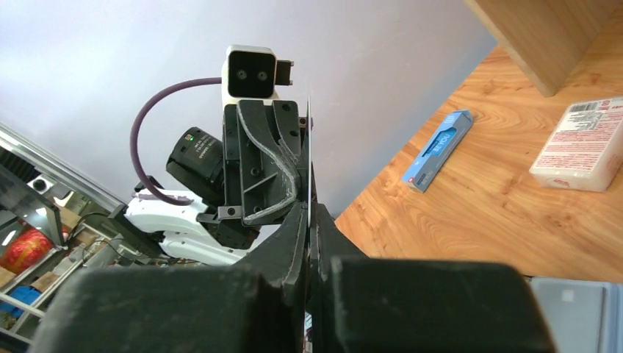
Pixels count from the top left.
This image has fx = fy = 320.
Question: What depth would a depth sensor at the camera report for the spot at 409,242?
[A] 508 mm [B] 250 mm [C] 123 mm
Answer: A

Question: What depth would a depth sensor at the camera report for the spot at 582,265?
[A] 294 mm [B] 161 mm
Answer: A

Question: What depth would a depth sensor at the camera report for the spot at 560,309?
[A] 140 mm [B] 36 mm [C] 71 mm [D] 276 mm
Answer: D

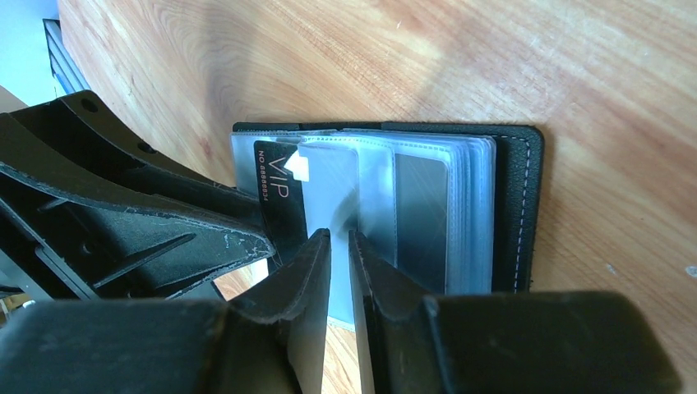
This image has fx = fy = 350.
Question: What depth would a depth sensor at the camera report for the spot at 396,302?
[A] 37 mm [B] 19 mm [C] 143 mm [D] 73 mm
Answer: D

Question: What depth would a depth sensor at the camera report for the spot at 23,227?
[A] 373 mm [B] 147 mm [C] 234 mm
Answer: B

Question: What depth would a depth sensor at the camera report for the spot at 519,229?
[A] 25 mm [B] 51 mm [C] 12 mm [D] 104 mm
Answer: D

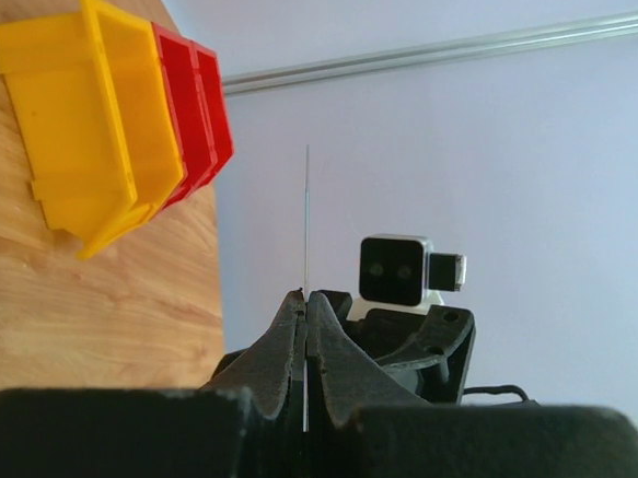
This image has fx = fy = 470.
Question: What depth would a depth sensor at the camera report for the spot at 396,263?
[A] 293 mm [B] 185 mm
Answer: A

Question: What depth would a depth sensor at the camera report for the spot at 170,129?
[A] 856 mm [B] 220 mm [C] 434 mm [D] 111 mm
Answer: C

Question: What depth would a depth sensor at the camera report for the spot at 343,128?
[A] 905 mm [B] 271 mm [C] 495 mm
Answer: A

